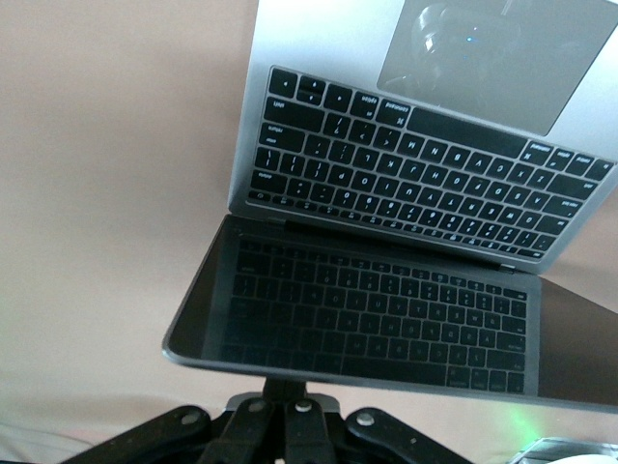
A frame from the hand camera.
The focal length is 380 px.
What's the depth of the keyboard near (415, 169) in this frame? Tell me briefly. Approximately 28.6 cm.
is the surface at (415, 68) more distant from the lens than the surface at (17, 222)
Yes or no? no
which of the surface at (554, 331) and the surface at (514, 17) does the camera see from farther away
Tell me briefly. The more distant is the surface at (554, 331).
